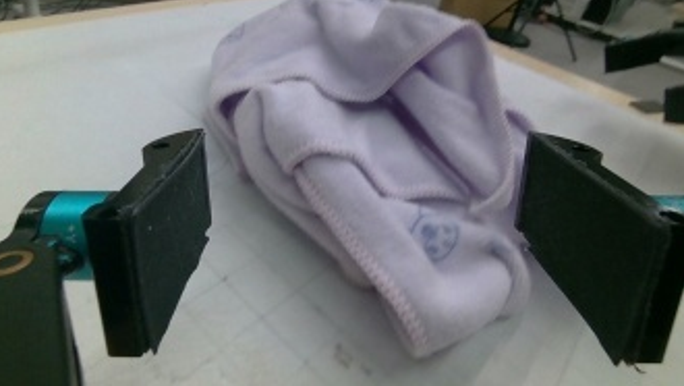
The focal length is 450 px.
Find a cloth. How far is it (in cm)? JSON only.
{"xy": [363, 121], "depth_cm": 22.1}
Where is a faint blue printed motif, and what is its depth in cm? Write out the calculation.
Position in the image: (434, 231)
Opposite edges: (411, 226), (452, 246)
Span in the image = √((452 - 411)² + (246 - 226)²) = 46 px
Actual span ≈ 1.8 cm
Distance = focal length × actual span / span in the image = 450 × 1.8 / 46 = 17.6 cm
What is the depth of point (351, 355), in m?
0.167
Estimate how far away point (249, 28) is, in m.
0.294
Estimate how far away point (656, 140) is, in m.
0.372
